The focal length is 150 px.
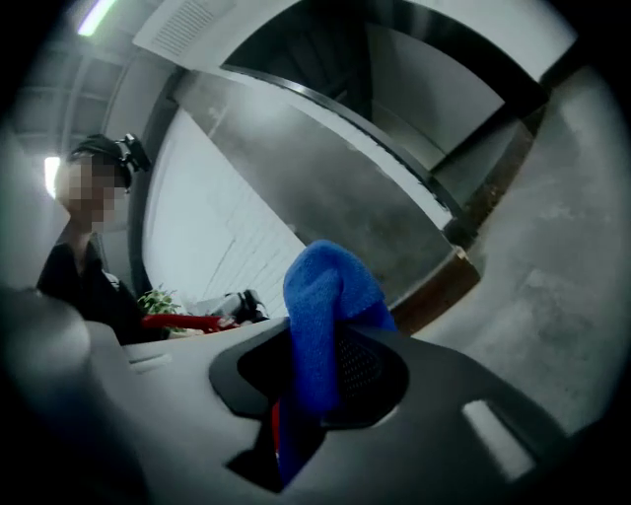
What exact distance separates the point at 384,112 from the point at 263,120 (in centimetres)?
425.3

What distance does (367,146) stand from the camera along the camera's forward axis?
619 millimetres

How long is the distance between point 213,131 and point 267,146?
475 millimetres

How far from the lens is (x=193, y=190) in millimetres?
1078

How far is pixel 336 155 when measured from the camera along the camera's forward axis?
0.465 metres

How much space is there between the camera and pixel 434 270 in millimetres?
411

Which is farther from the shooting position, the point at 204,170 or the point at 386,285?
the point at 204,170

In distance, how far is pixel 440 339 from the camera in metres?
0.338

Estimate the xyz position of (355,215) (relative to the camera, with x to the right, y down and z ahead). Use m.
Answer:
(0.131, -0.101, 0.480)

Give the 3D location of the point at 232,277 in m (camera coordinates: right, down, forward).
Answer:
(-0.645, 0.244, 1.053)

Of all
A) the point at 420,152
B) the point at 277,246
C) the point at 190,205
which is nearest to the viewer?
the point at 277,246

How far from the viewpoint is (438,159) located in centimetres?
269.7

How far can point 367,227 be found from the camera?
47.3 centimetres

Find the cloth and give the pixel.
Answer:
(330,286)

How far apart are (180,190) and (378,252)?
1.820 m

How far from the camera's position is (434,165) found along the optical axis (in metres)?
2.772

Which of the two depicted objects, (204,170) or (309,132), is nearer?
(309,132)

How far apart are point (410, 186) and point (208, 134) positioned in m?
1.152
